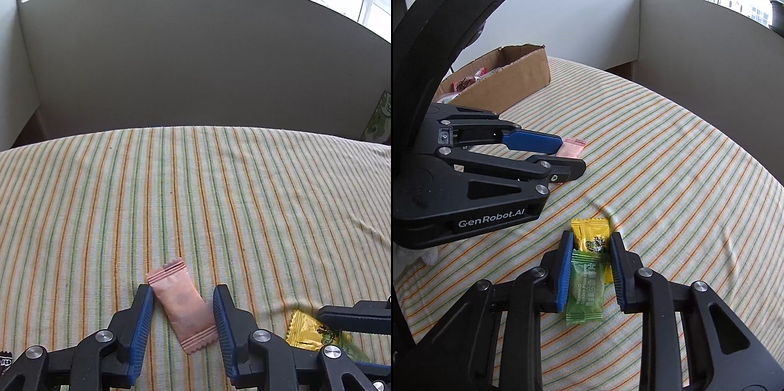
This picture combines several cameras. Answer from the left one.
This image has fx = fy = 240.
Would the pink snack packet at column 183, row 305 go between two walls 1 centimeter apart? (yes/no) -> No
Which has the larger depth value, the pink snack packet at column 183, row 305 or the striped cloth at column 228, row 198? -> The striped cloth is more distant.
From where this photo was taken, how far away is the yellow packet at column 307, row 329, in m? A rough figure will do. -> I'd estimate 0.11 meters.
